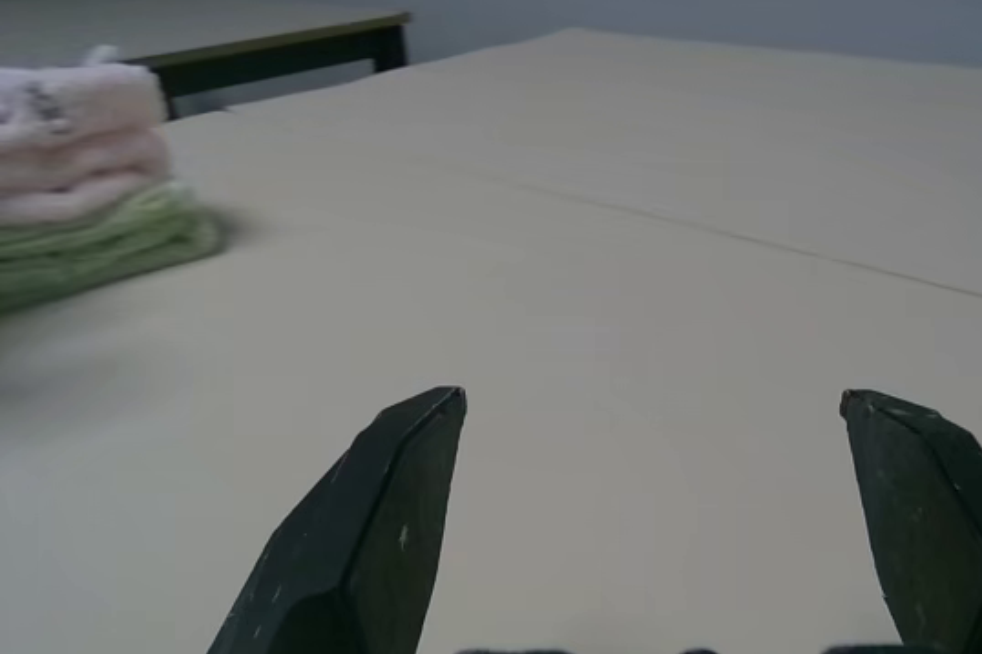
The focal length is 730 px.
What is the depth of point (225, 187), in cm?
53.6
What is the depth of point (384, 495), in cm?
9.2
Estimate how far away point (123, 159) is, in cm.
39.1
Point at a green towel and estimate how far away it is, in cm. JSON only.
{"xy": [156, 229], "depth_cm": 41.1}
